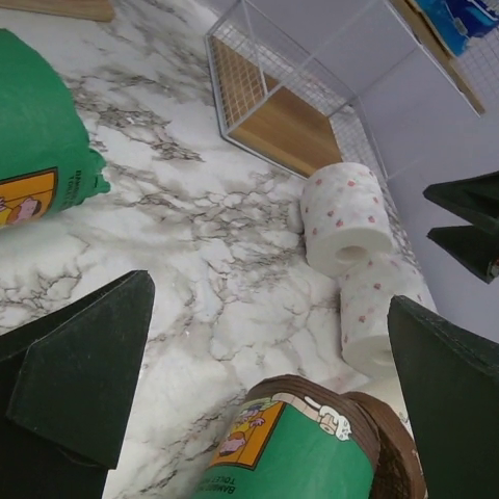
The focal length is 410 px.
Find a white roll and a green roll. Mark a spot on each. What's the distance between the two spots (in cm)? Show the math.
White roll: at (346, 222), depth ≈ 48.9 cm
Green roll: at (23, 163), depth ≈ 21.7 cm
Gap in the image plane ≈ 21.6 cm
Depth gap = 48.9 - 21.7 = 27.2 cm
Distance = √(gap in the image plane² + depth gap²) = √(21.6² + 27.2²) = 34.7 cm
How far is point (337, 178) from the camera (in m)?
0.531
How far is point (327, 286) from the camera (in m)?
0.557
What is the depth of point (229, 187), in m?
0.489
